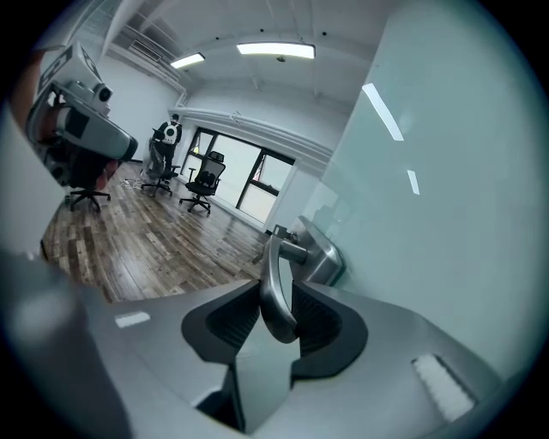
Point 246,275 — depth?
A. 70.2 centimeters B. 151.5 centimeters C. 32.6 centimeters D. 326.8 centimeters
B.

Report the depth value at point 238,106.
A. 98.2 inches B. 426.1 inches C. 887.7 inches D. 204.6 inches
A.

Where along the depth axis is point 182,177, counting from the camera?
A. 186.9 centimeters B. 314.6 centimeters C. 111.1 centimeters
B.

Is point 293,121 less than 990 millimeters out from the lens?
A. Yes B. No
B.

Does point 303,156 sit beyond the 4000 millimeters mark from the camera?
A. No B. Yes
A.

